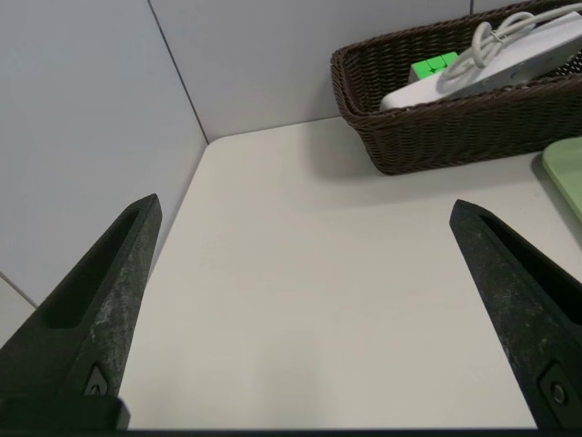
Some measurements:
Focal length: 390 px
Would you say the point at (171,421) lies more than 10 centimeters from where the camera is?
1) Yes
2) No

1

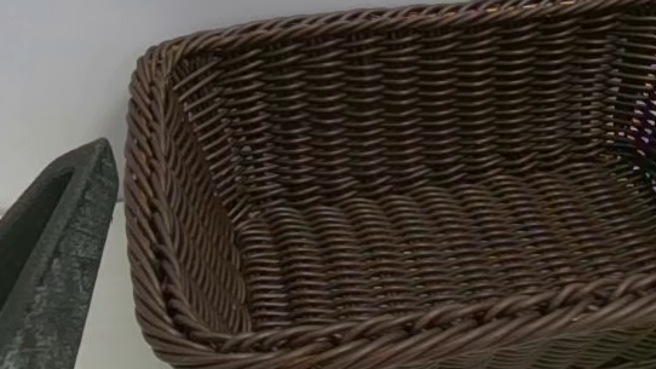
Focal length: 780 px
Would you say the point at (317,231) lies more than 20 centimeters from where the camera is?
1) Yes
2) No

1

